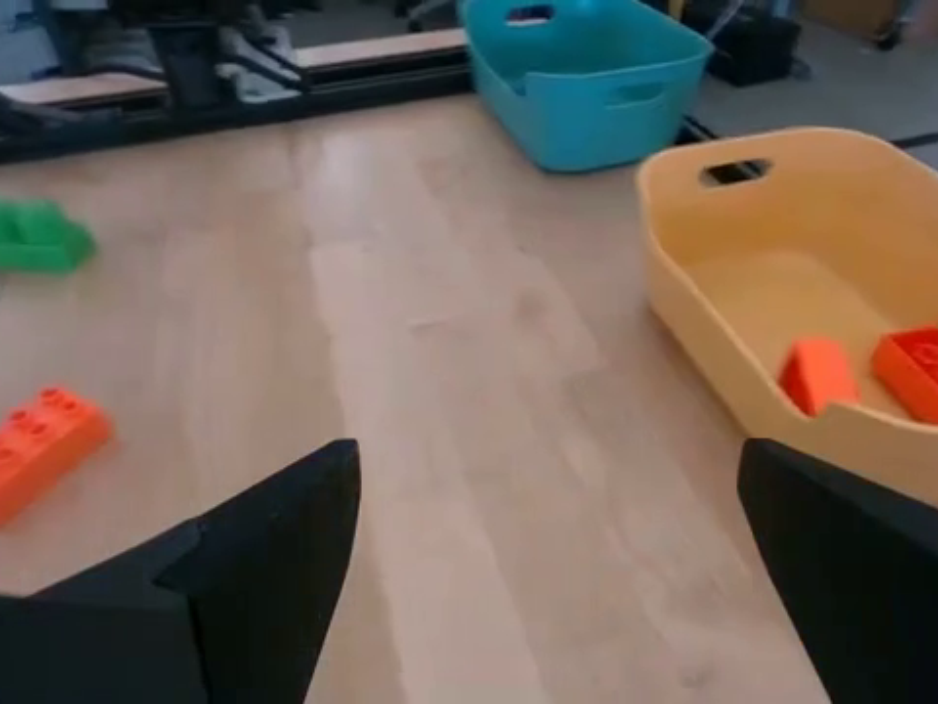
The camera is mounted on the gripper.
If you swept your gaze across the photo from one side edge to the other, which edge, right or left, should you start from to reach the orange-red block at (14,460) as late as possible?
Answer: right
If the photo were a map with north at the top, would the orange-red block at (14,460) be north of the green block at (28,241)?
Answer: no
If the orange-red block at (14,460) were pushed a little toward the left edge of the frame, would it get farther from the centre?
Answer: yes
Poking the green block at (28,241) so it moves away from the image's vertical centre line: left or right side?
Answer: right
